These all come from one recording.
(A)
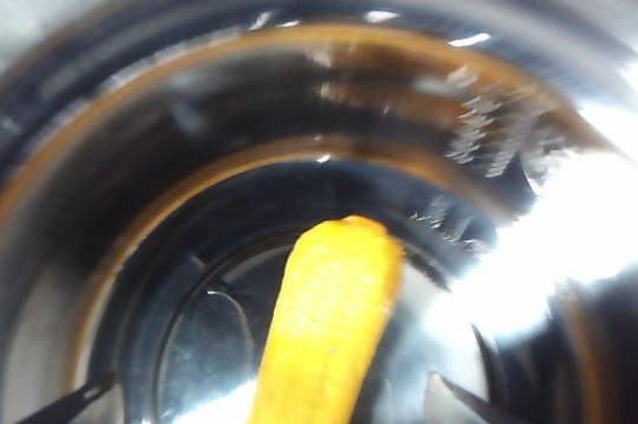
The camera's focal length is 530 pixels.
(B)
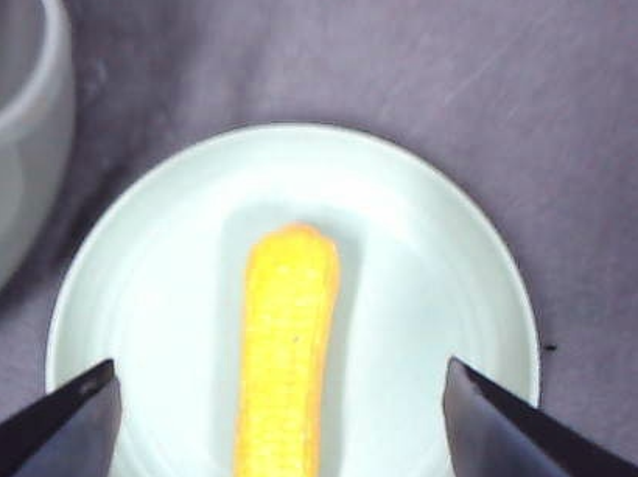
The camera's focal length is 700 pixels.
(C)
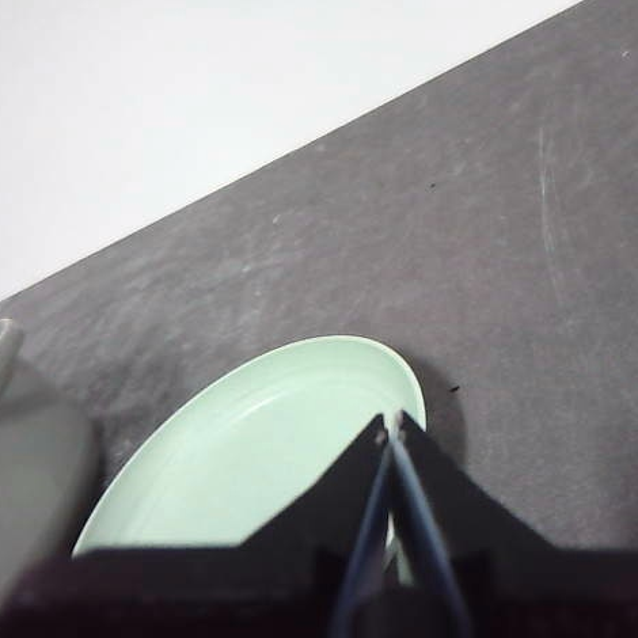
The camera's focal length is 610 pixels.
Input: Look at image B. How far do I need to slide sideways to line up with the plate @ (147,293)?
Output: left: 61 millimeters
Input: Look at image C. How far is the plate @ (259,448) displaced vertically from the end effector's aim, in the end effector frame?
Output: down: 124 millimeters
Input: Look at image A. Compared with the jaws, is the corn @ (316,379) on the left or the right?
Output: right
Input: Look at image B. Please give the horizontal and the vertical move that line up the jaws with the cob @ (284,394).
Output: right: 1 millimeter, then down: 80 millimeters
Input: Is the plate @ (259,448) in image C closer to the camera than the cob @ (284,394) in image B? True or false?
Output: false
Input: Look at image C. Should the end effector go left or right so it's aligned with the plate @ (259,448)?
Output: left
